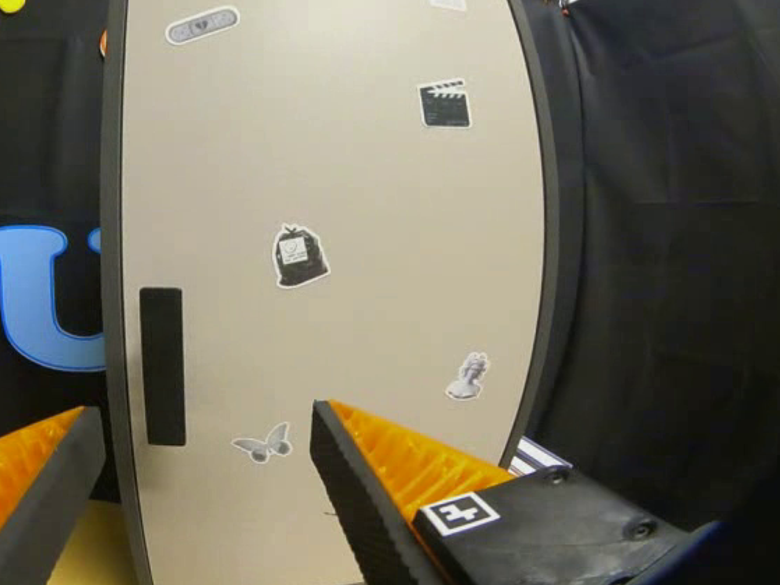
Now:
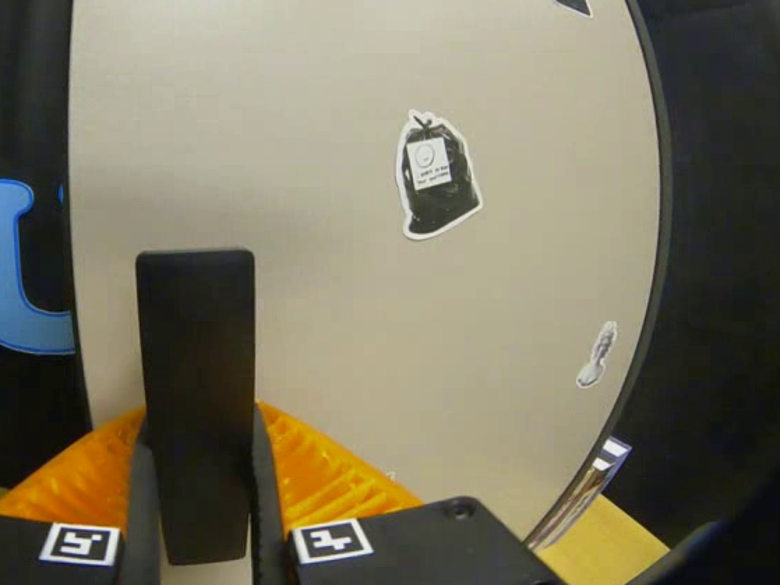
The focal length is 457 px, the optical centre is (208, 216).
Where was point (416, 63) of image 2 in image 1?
[315, 187]
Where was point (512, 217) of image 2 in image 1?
[380, 281]
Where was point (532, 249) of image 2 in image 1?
[397, 301]
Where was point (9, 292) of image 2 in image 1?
[45, 320]
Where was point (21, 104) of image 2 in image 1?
[57, 163]
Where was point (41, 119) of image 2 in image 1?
[73, 177]
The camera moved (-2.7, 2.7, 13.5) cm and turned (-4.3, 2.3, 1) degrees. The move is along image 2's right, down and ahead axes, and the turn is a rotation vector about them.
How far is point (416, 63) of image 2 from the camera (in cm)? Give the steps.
Same point in image 1: (315, 187)
Lens distortion: too large to triangulate
Depth by eye ≈ 16.6 cm
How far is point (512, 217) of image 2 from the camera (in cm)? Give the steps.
Same point in image 1: (380, 281)
Lens distortion: too large to triangulate
Depth by eye ≈ 17.1 cm
